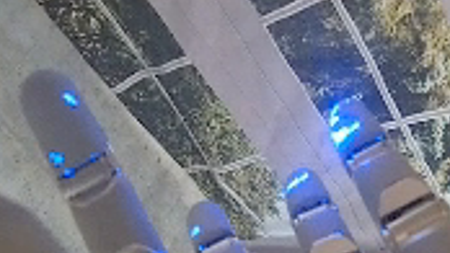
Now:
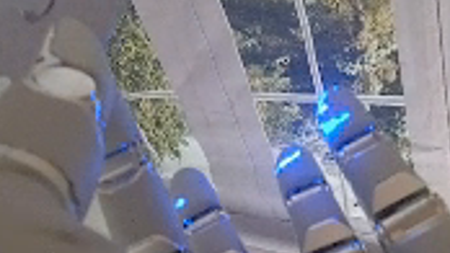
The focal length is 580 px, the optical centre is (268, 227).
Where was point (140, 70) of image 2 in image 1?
[228, 144]
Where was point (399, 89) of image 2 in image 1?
out of view
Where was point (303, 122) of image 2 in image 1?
hidden
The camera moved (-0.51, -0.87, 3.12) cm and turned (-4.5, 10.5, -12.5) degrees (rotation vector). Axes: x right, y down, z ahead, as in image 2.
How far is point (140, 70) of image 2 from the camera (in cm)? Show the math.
In image 1: (228, 144)
Lens distortion: small, but non-square pixels can throw off triangulation
Depth ≈ 92.1 cm
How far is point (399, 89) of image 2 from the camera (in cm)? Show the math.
In image 1: out of view, so can't triangulate
Depth ≈ 70.8 cm
